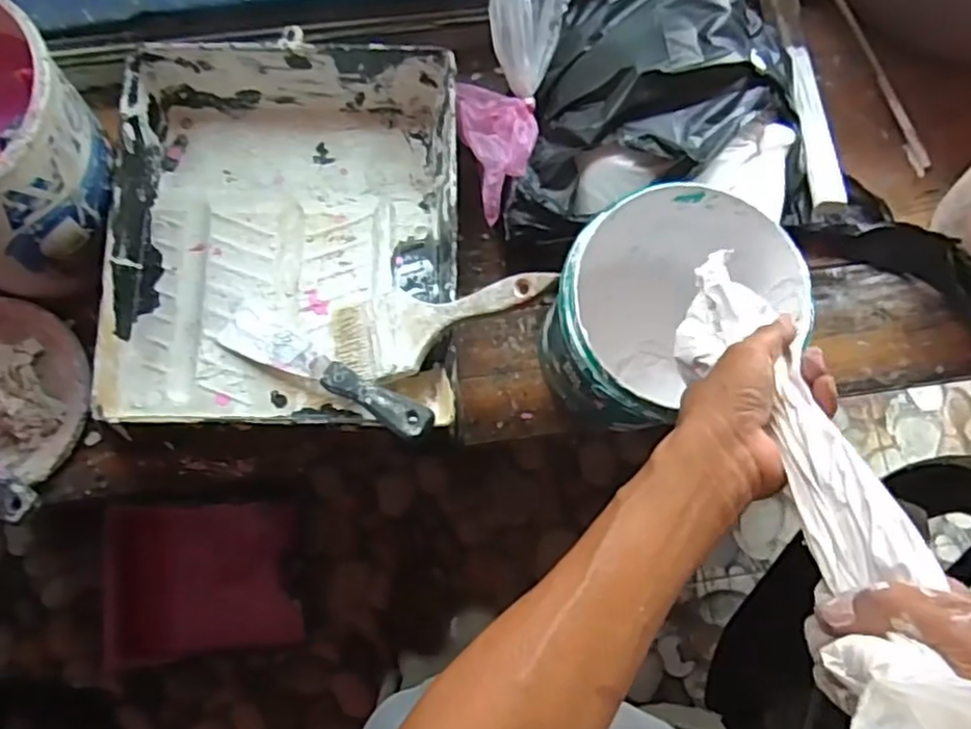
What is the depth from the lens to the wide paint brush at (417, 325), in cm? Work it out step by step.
Edge pixels: (330, 321), (554, 285)
Actual size parallel to the image plane ≈ 18.4 cm
Size in the image = √((554 - 330)² + (321 - 285)²) = 227 px
Focal length ≈ 670 px
Distance from the camera = focal length × actual size / size in the image = 670 × 18.4 / 227 = 54.3 cm
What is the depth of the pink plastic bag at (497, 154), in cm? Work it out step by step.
Edge pixels: (479, 86), (494, 226)
Actual size parallel to the image plane ≈ 12.5 cm
Size in the image = √((494 - 479)² + (226 - 86)²) = 141 px
Distance from the camera = focal length × actual size / size in the image = 670 × 12.5 / 141 = 59.4 cm
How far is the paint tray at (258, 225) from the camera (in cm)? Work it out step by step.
Edge pixels: (281, 39), (278, 423)
Actual size parallel to the image plane ≈ 34.5 cm
Size in the image = √((281 - 278)² + (423 - 39)²) = 384 px
Distance from the camera = focal length × actual size / size in the image = 670 × 34.5 / 384 = 60.2 cm
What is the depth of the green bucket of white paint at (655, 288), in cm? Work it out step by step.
Edge pixels: (546, 316), (814, 314)
Actual size parallel to the image plane ≈ 21.2 cm
Size in the image = √((814 - 546)² + (316 - 314)²) = 268 px
Distance from the camera = focal length × actual size / size in the image = 670 × 21.2 / 268 = 53.0 cm
